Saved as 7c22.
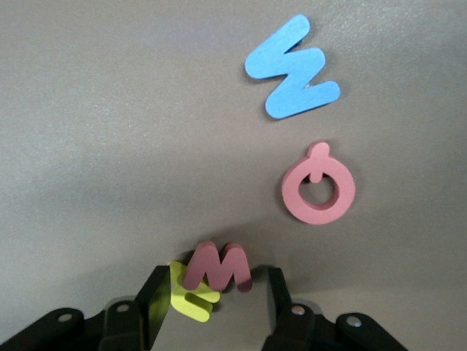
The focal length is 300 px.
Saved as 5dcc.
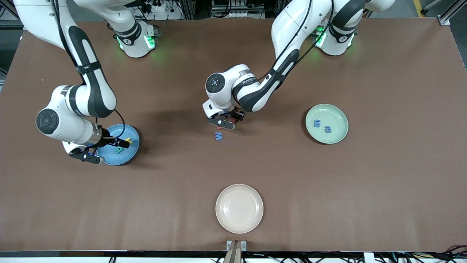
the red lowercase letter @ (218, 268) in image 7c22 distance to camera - 0.151 metres
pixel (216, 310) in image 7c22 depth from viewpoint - 0.169 metres
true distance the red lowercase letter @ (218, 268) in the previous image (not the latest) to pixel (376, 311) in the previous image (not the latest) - 0.087 metres
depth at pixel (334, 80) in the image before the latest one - 0.133 metres
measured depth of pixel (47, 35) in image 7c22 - 0.144 metres
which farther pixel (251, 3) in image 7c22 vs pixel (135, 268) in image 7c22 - pixel (135, 268) in image 7c22
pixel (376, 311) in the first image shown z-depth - 0.157 metres
